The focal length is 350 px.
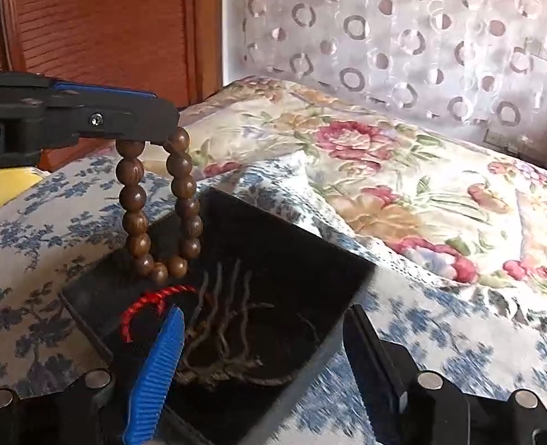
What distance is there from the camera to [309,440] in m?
0.155

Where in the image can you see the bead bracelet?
(159, 207)

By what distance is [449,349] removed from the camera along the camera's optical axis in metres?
0.196

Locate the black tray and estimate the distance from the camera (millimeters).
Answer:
(311, 264), 201 millimeters

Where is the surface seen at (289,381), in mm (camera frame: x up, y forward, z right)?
(-67, 136, 7)

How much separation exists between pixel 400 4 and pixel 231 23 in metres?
1.082

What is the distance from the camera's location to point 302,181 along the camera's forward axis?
812 millimetres

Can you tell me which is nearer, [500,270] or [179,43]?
[500,270]

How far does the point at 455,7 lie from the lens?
1.343m

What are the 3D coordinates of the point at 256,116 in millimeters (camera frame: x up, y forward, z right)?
(356, 1128, -57)

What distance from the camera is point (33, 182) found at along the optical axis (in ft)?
1.749

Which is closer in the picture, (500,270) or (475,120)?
(500,270)

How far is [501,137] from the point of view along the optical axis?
1.587m

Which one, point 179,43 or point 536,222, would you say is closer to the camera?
point 536,222

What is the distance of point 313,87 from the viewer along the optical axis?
2004 millimetres

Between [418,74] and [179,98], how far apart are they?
1285mm

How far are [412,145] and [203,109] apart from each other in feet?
2.325

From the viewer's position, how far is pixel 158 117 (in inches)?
5.13

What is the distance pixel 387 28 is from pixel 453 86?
47.6cm
